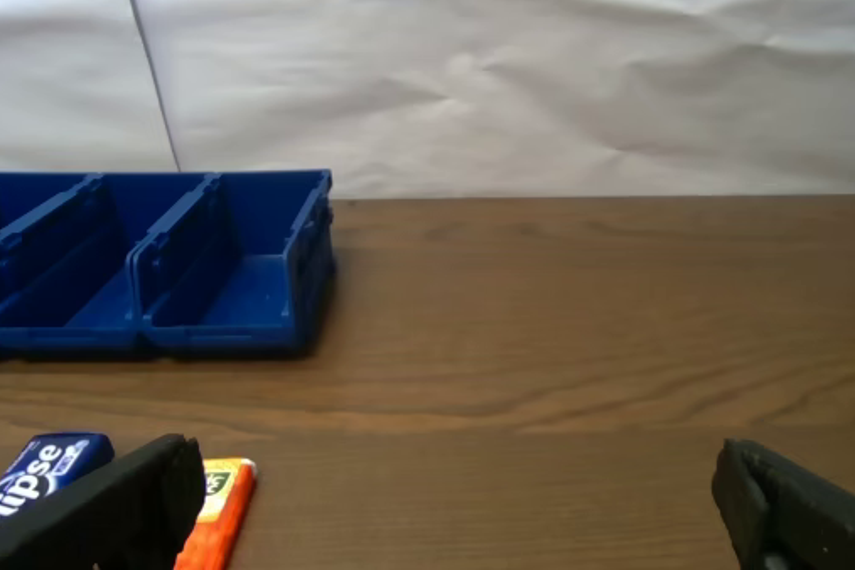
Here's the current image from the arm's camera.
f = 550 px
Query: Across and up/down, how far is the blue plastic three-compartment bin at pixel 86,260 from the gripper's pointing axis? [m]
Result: left by 0.302 m, then down by 0.123 m
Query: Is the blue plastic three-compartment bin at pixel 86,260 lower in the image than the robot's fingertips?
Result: no
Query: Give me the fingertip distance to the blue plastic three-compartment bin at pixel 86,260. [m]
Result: 0.447 m
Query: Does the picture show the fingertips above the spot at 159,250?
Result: no
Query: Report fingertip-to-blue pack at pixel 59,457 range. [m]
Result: 0.275 m
